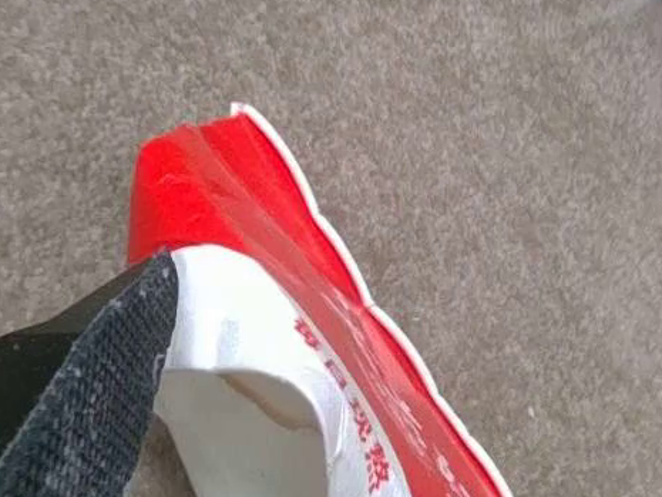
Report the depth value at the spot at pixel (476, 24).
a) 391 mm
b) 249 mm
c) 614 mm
a
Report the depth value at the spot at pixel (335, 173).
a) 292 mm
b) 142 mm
a
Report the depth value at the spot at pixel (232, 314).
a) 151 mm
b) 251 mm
a
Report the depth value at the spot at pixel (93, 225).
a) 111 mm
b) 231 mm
b
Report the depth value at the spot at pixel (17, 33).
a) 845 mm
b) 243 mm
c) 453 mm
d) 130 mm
b
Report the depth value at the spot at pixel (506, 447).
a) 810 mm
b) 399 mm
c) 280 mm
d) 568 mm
c
